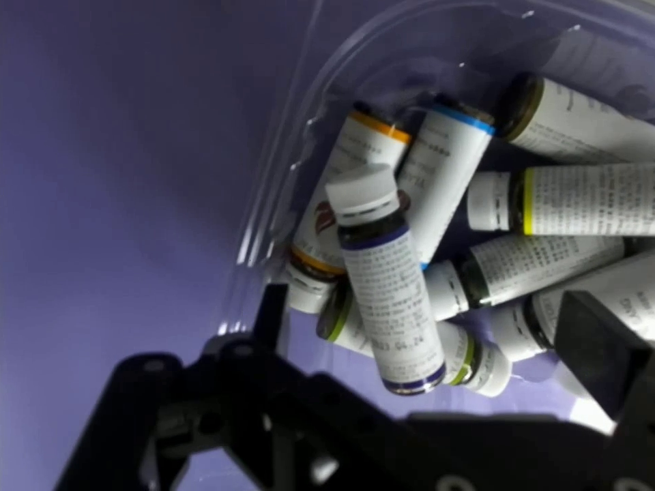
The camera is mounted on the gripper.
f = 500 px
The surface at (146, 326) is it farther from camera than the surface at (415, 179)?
Yes
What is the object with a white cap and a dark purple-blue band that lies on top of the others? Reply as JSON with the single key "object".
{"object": "small bottle"}
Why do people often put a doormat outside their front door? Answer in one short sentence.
It lets people wipe dirt off their shoes before going inside.
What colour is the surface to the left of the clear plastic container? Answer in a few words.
Bluish purple
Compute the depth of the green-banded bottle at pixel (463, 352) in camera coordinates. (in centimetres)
19.3 cm
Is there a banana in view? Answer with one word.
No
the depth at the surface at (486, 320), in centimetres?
20.4 cm
